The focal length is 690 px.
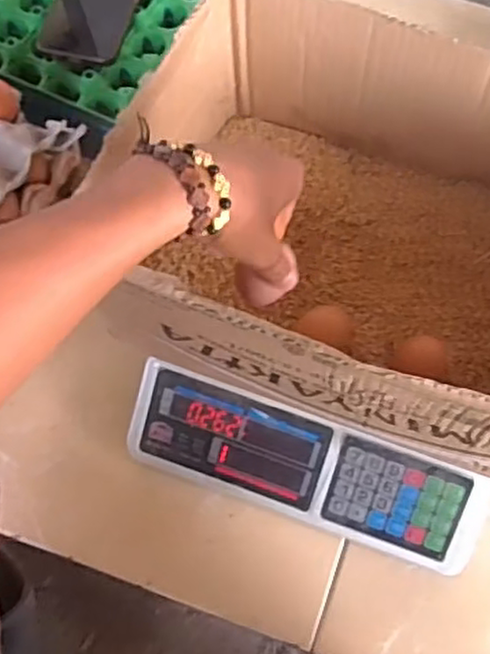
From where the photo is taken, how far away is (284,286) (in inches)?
18.80

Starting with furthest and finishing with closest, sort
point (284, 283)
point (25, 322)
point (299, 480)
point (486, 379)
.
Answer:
point (299, 480)
point (486, 379)
point (284, 283)
point (25, 322)

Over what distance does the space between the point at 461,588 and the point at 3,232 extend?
1.678 feet

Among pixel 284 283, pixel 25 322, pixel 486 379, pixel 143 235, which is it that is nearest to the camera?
pixel 25 322

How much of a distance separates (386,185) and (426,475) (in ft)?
0.857

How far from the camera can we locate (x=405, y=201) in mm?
611

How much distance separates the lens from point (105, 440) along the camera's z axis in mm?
702

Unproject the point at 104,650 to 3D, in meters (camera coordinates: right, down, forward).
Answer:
(-0.138, 0.323, 0.730)

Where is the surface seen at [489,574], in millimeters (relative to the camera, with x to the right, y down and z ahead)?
(222, 223, 615)

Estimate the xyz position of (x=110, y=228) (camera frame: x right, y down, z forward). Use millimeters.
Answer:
(-63, -47, 335)

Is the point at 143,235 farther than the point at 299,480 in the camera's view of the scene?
No

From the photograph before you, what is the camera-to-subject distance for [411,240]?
0.595 meters

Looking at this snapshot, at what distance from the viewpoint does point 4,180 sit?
63.4 cm

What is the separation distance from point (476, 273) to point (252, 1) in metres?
0.293

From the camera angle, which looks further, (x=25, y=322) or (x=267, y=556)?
(x=267, y=556)

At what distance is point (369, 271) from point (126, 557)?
0.344m

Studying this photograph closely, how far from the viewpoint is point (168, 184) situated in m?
0.353

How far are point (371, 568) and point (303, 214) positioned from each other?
0.328 metres

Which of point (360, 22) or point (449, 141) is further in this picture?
point (449, 141)

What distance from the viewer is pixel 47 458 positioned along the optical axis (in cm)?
70.1

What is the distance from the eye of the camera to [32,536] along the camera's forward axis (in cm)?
66.9

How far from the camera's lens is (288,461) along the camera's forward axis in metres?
0.621

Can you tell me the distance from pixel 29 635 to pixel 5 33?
1.978 feet
